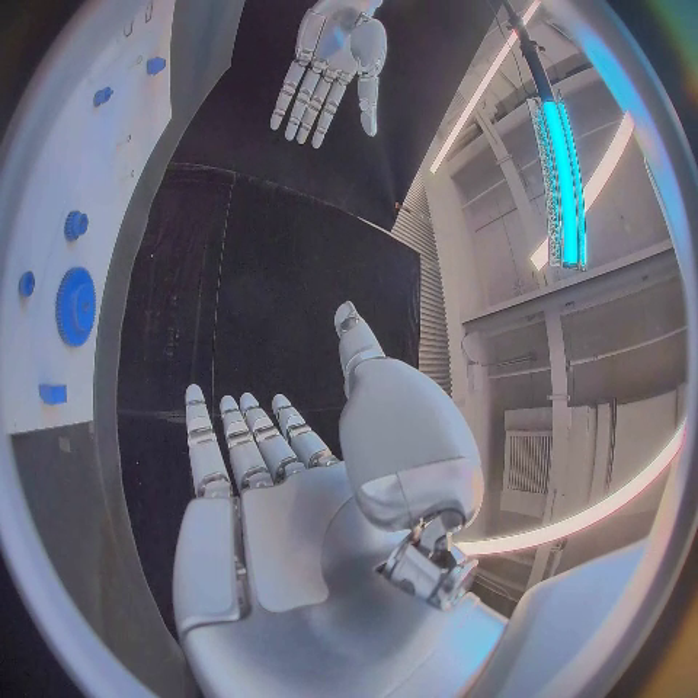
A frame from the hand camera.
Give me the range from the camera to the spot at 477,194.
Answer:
1.9 m
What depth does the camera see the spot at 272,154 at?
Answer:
0.7 m
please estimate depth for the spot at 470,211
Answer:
2.1 m
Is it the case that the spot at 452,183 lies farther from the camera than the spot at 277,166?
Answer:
Yes
